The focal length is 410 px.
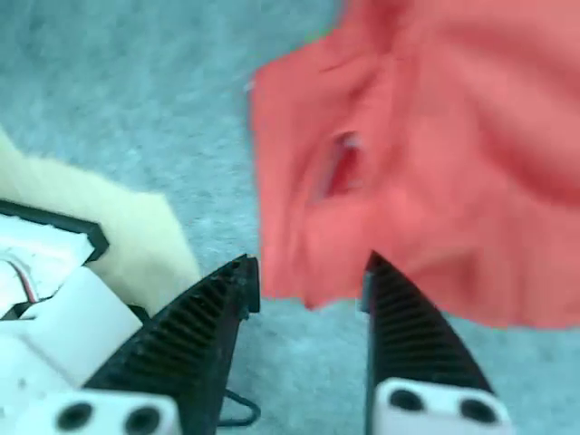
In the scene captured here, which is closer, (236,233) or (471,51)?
(471,51)

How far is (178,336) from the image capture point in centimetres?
9.6

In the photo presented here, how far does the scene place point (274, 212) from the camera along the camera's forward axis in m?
0.18

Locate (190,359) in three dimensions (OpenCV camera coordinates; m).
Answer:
(-0.020, 0.032, 0.090)

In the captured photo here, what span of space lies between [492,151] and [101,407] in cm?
15.8

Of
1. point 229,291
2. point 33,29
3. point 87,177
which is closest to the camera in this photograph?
point 229,291

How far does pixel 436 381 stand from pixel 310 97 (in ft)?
0.36

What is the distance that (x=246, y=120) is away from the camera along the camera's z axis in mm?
162

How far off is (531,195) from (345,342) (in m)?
0.11

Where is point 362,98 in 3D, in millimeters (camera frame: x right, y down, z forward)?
(30, -43, 157)

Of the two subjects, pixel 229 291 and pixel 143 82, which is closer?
pixel 229 291

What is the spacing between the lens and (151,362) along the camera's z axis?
8.8cm

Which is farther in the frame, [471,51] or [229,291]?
[471,51]

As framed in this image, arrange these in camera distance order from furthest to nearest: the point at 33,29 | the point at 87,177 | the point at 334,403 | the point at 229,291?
the point at 334,403 > the point at 87,177 > the point at 33,29 > the point at 229,291

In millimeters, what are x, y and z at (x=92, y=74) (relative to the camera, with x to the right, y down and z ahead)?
(-72, -52, 156)

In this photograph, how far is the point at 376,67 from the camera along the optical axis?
0.15 metres

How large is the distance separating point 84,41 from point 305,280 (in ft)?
0.43

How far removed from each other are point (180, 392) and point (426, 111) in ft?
0.43

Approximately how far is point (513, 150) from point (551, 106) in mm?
20

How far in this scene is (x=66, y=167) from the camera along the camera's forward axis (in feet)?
0.59

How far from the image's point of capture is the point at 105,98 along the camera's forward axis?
0.526 ft

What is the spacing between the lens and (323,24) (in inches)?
5.77

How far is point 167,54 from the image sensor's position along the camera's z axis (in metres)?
0.15
